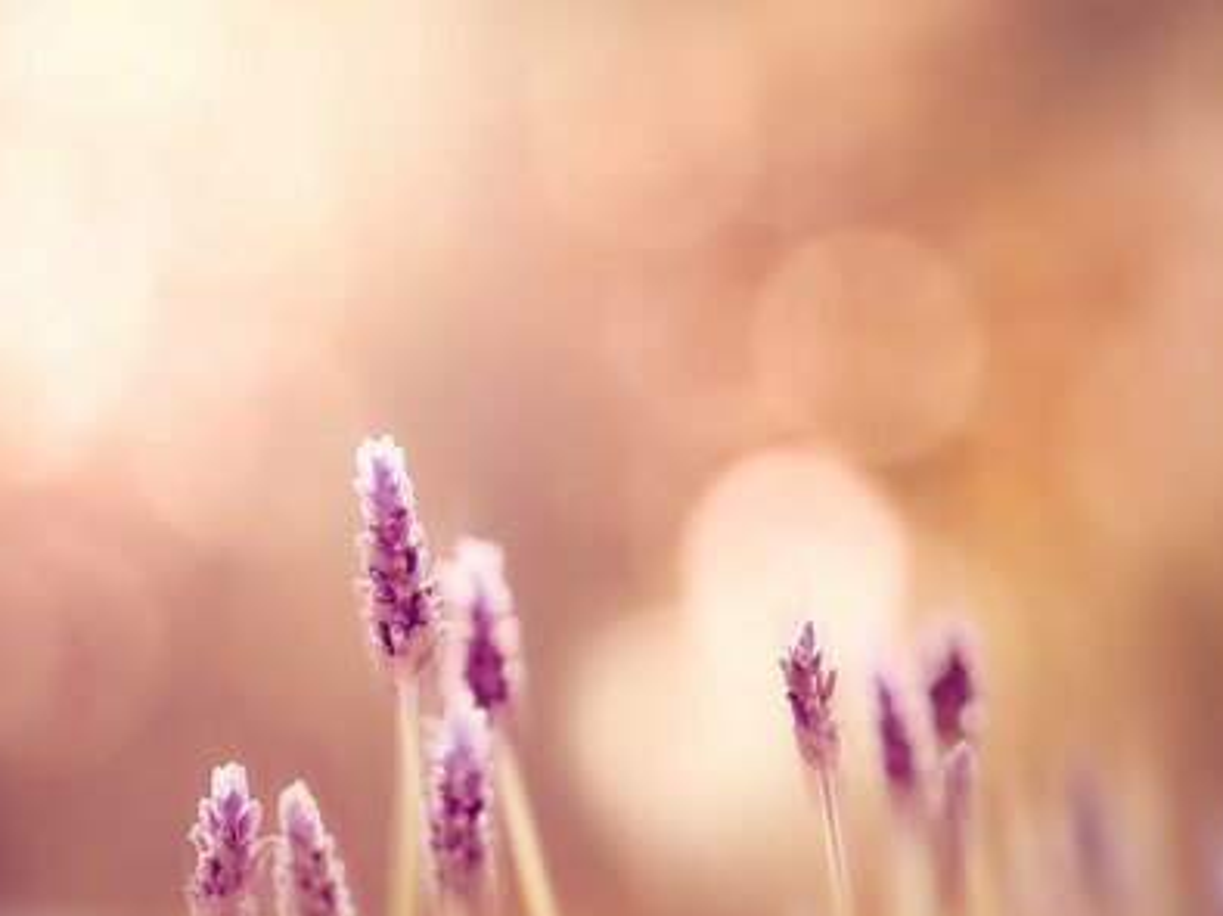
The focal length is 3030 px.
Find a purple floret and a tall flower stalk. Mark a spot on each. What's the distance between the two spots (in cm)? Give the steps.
Purple floret: at (395, 566), depth: about 42.9 cm
Tall flower stalk: at (405, 666), depth: about 42.7 cm
Gap in the image plane: about 1.4 cm
Depth gap = 42.9 - 42.7 = 0.2 cm
Distance = sqrt(gap in the image plane^2 + depth gap^2) = sqrt(1.4^2 + 0.2^2) = 1.4 cm
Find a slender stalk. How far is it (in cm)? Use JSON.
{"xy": [405, 874], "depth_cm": 45.4}
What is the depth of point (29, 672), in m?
0.64
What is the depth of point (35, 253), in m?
0.63
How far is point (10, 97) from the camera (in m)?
0.63
